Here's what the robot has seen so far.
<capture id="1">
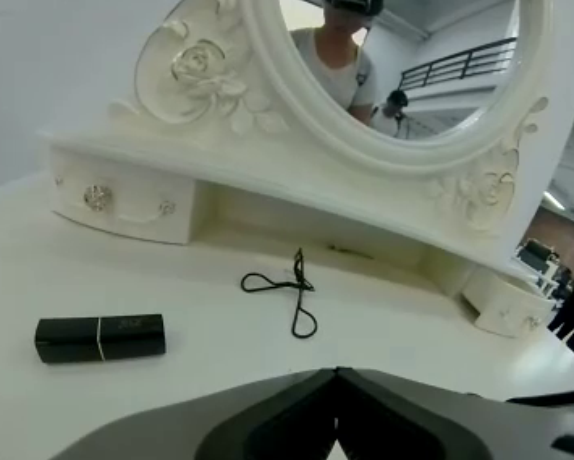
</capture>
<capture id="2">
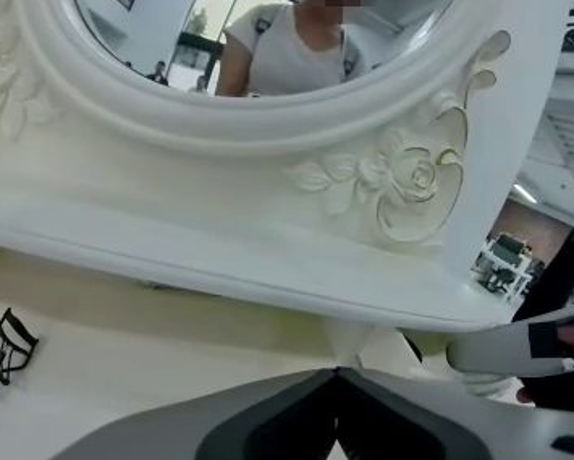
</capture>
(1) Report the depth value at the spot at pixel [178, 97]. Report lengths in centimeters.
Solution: 19.1cm
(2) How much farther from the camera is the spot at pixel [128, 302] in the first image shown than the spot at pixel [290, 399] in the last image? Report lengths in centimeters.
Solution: 9.3cm
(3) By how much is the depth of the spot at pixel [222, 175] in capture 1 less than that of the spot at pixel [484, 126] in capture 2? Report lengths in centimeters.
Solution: 4.2cm
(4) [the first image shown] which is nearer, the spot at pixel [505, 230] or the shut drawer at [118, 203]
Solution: the shut drawer at [118, 203]
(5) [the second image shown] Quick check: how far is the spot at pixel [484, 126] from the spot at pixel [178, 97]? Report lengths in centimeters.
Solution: 36.8cm
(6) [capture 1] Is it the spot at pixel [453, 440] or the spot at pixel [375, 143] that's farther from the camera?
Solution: the spot at pixel [375, 143]
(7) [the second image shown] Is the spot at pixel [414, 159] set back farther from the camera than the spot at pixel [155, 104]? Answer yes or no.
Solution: yes
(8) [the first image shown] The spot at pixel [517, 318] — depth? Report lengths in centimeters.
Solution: 23.8cm
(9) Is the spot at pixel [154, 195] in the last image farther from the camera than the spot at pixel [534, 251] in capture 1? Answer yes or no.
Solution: no
